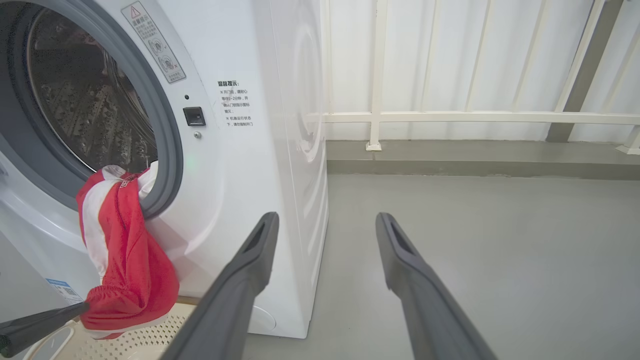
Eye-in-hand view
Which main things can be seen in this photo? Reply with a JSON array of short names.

["washing machine", "red and white cloth item", "basket", "railing", "floor", "gripper fingers"]

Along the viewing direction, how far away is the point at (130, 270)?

324 millimeters

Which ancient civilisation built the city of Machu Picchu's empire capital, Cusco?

The Inca

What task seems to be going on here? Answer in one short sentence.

Laundry is being moved between the washing machine and a basket.

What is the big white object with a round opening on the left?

A front-loading washing machine

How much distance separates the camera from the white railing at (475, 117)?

1032 millimeters

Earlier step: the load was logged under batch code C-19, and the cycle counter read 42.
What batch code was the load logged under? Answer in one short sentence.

The load was logged under batch code C-19.

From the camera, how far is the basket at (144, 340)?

477 millimeters

